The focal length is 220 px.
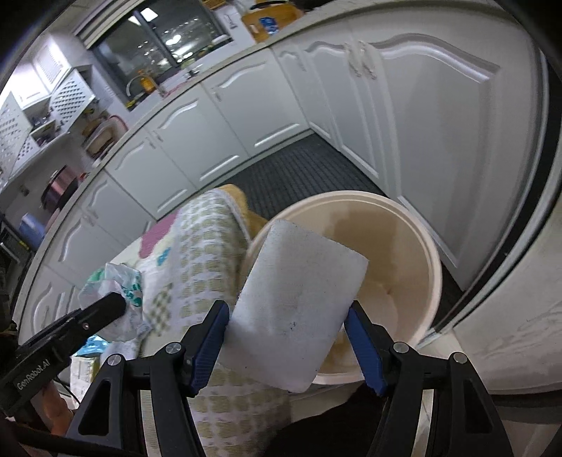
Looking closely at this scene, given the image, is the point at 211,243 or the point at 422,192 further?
the point at 422,192

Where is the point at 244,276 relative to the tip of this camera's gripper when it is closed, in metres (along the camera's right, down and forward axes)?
(-0.053, -0.001, 0.164)

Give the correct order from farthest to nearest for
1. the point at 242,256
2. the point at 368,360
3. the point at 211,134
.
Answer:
the point at 211,134
the point at 242,256
the point at 368,360

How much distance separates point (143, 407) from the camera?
0.555 feet

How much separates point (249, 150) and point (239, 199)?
1183 mm

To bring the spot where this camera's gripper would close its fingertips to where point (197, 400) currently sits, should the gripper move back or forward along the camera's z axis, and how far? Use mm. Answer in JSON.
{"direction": "forward", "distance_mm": 26}

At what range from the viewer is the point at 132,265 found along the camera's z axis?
0.36m

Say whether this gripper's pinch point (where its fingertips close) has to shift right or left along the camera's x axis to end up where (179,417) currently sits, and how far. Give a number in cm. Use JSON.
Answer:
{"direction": "left", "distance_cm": 3.0}

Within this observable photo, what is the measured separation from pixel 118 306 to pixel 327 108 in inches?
40.01

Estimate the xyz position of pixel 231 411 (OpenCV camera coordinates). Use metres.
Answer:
(-0.046, 0.145, 0.152)

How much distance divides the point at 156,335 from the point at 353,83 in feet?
2.46

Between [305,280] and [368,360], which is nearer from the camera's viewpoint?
[368,360]

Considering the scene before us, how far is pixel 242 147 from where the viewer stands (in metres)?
1.34

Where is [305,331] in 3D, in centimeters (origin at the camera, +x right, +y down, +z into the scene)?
(1.2, 4.1, 10.2)

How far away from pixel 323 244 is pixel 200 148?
1446 millimetres

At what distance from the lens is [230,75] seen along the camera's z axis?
94.8 centimetres

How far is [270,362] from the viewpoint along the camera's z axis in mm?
100

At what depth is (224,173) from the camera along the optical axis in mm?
1445

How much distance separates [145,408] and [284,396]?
18.0cm

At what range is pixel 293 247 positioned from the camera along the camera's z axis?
0.342ft

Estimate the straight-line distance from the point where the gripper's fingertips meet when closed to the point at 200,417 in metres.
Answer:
0.14

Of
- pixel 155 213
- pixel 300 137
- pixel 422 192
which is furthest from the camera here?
pixel 155 213

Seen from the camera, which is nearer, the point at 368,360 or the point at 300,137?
the point at 368,360

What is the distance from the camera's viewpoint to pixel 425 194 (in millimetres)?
484

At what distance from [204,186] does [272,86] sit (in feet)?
2.81

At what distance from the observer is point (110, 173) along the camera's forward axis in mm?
1128

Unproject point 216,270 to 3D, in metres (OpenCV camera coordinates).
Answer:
(-0.077, 0.025, 0.246)
